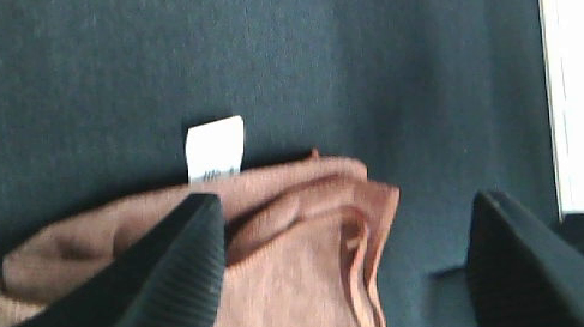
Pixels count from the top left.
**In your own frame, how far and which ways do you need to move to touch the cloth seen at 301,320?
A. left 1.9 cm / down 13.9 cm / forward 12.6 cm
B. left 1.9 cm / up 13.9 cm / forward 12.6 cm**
A.

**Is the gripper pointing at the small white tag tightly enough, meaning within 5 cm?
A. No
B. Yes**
A.

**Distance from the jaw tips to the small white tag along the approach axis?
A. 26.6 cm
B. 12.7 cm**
B.

